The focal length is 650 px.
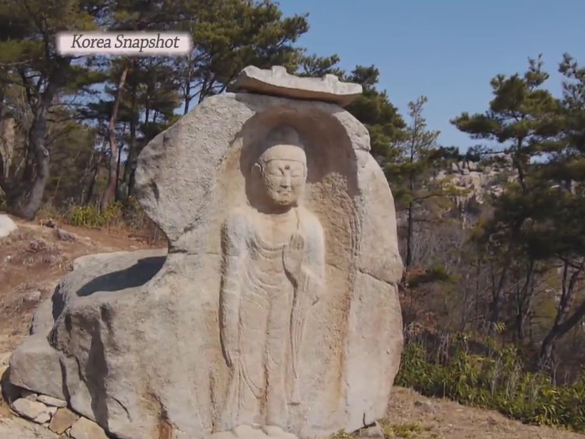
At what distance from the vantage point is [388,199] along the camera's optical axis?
5.03 meters

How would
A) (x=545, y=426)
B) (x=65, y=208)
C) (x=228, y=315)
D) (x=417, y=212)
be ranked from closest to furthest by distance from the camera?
(x=228, y=315), (x=545, y=426), (x=65, y=208), (x=417, y=212)

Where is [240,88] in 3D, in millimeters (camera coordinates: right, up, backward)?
(-368, 933, -4628)

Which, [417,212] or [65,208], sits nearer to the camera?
[65,208]

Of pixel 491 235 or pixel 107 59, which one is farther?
pixel 107 59

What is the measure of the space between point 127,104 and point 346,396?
15567mm

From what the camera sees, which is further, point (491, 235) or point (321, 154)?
point (491, 235)

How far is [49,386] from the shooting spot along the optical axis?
15.5 ft

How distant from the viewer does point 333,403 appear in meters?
4.88

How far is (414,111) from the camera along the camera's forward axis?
17117mm

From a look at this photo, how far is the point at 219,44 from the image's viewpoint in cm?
1392

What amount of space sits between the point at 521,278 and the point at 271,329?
16.0m

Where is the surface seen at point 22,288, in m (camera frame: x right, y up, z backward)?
(-3.41, -0.87, -8.24)

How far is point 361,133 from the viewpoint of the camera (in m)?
4.83

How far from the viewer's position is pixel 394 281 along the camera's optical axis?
5.04 meters

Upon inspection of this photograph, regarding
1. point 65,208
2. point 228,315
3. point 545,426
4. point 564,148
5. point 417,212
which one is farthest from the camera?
point 417,212

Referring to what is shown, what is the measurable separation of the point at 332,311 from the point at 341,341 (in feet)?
0.79

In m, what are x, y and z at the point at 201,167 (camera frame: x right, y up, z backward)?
(-0.62, 0.36, -4.47)

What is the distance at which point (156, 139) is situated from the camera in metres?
4.49

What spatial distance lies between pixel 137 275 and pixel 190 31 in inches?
394

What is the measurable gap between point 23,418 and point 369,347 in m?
2.57

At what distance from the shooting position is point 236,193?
15.5 ft

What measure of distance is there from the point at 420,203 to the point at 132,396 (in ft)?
47.4
